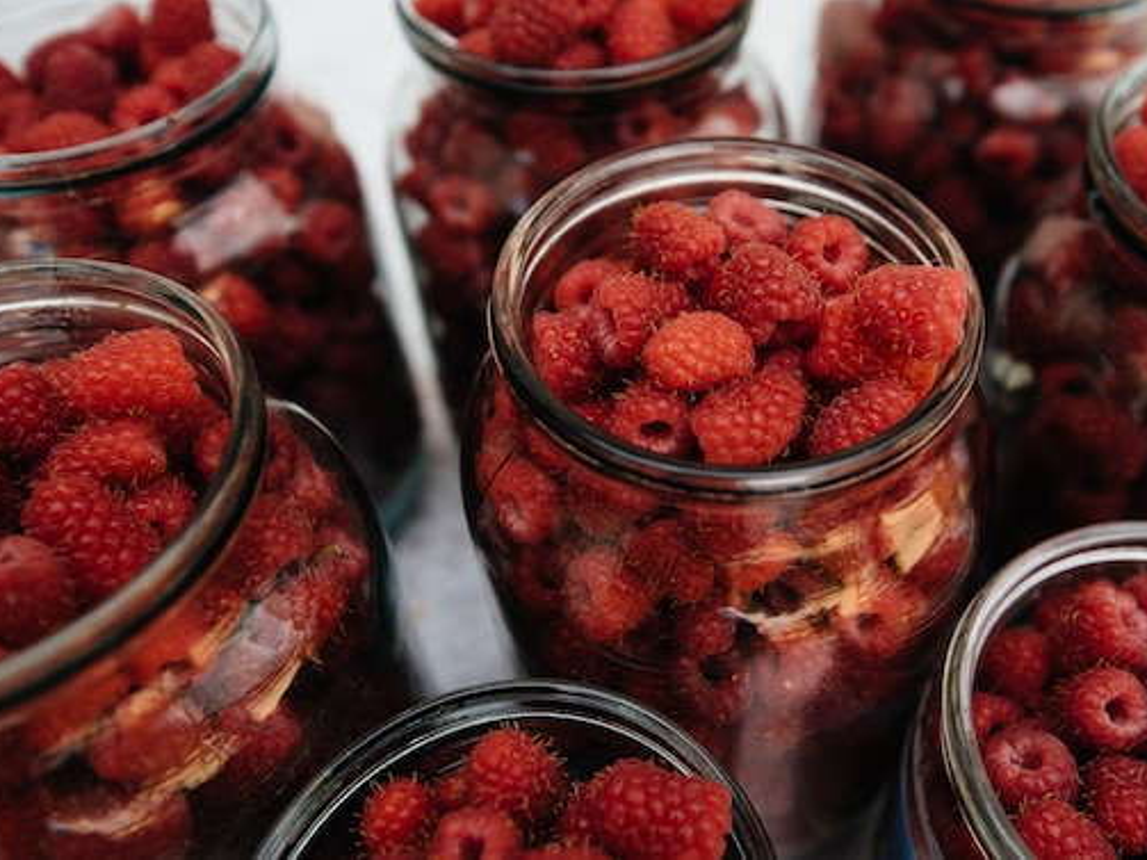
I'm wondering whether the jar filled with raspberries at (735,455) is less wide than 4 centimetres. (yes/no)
no

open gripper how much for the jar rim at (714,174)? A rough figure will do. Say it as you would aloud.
nine centimetres

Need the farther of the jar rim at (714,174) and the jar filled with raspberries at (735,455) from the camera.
the jar rim

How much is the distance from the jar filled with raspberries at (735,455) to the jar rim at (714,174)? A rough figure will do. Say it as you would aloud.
eight centimetres

